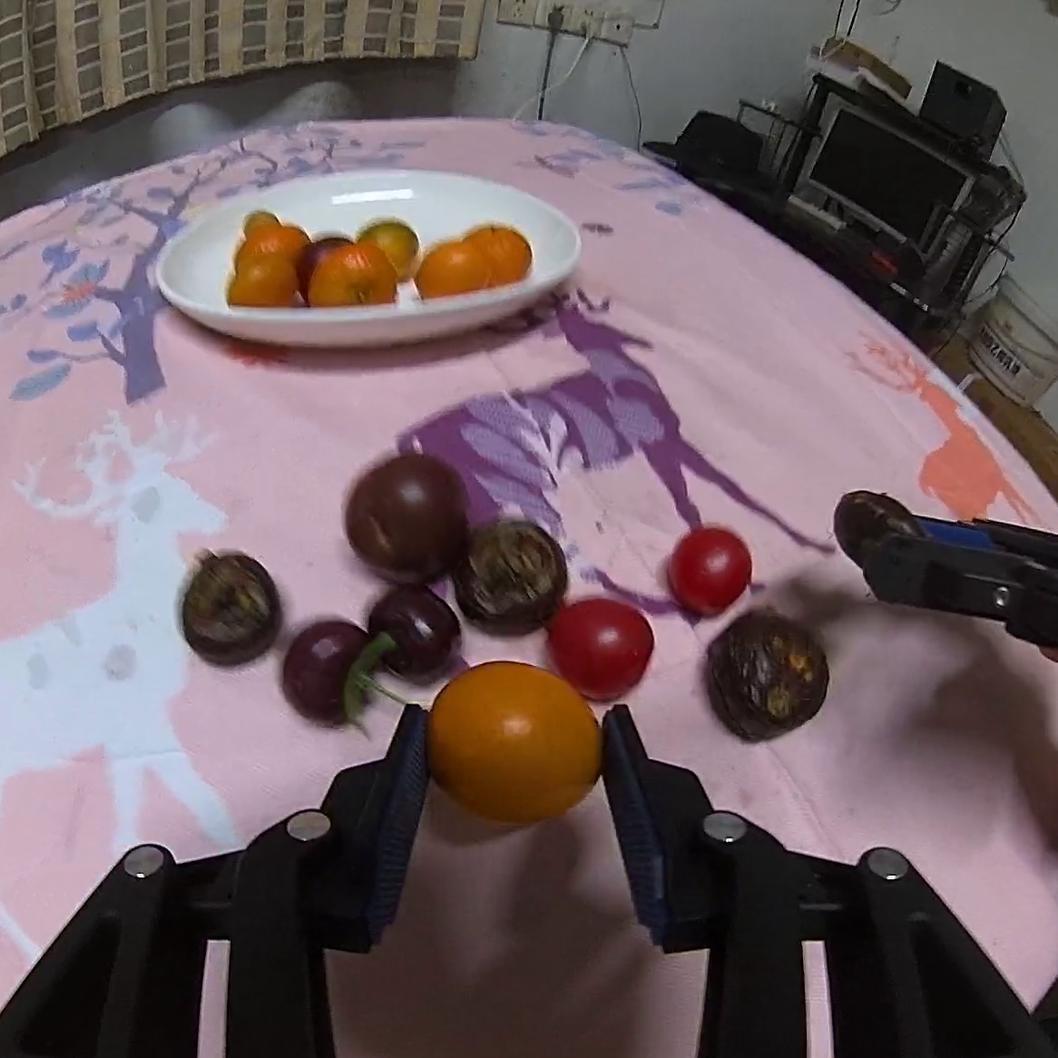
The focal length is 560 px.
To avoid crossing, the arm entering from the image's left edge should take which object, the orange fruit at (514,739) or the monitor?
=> the orange fruit
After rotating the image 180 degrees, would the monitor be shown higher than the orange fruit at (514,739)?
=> no
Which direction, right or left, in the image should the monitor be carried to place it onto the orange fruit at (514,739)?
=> left
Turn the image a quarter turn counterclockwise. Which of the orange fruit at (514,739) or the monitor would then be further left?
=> the monitor
